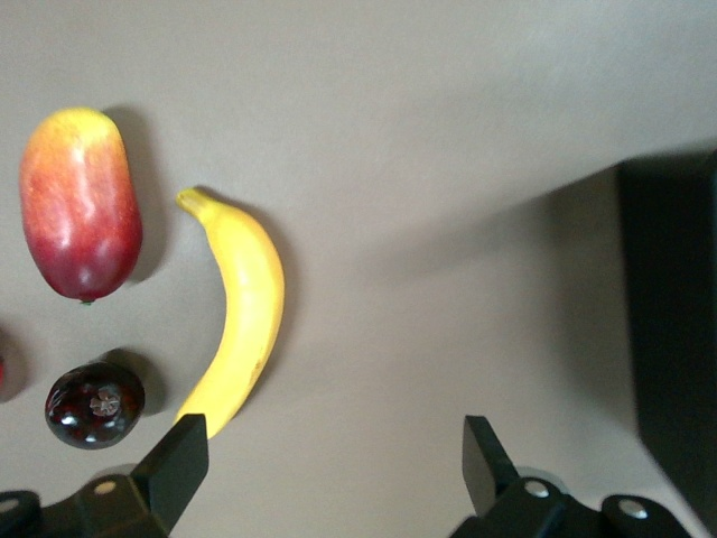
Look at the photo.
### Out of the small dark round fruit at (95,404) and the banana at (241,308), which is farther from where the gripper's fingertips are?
the small dark round fruit

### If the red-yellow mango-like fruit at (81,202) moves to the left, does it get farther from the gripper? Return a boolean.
true

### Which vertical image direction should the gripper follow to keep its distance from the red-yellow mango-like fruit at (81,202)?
down

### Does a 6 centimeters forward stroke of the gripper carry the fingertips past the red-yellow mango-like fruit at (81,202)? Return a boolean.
false

